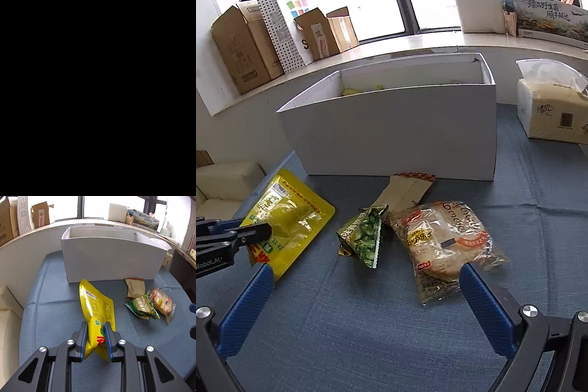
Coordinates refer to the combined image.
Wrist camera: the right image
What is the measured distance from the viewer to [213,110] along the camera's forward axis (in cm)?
65.0

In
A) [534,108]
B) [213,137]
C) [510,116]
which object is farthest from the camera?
[213,137]

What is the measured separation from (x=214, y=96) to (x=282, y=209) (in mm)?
851

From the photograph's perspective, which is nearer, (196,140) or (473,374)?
(473,374)

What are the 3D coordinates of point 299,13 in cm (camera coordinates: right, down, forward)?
(-34.3, -75.4, 62.7)

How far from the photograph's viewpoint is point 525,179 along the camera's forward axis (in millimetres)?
247

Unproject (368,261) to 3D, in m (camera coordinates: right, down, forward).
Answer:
(-0.019, 0.055, 0.183)

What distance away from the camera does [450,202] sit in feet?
0.720

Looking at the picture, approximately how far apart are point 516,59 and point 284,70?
0.811m

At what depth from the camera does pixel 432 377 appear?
124 millimetres

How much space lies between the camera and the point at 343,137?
27.5 centimetres

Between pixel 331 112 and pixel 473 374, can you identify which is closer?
pixel 473 374

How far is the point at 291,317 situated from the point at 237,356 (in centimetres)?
8.2

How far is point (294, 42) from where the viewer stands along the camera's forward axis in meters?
0.632

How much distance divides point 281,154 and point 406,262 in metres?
0.670

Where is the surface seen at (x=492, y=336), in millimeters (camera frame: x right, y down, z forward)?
(43, 57, 72)

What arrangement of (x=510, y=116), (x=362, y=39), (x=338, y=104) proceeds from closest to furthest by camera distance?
(x=338, y=104) < (x=510, y=116) < (x=362, y=39)

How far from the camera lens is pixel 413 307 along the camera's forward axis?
171mm

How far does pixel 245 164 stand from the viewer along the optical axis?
2.496 ft

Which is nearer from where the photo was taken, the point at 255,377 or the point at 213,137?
the point at 255,377

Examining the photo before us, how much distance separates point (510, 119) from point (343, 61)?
1.269 feet

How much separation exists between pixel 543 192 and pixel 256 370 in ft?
1.190

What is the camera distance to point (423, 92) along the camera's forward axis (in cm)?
20.6
